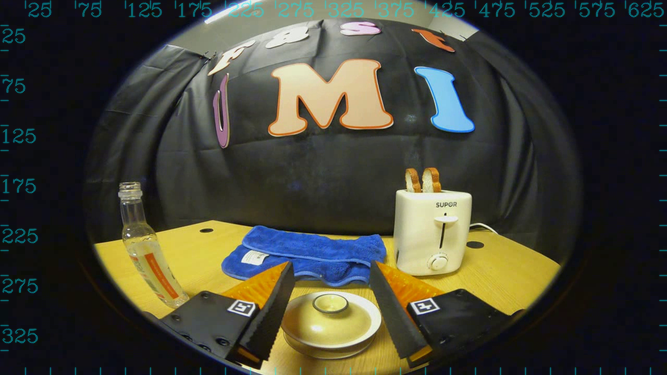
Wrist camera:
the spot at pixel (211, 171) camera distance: 55 cm.
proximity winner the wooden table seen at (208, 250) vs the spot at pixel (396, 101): The wooden table seen at (208, 250).
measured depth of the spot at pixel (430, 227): 22 cm.
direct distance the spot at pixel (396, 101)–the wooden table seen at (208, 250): 73 cm.
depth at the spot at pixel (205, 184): 58 cm.
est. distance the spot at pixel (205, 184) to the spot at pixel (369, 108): 74 cm.
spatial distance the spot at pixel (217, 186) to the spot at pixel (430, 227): 73 cm.
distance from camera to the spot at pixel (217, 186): 56 cm.
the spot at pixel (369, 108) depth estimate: 41 cm.
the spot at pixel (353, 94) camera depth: 41 cm.
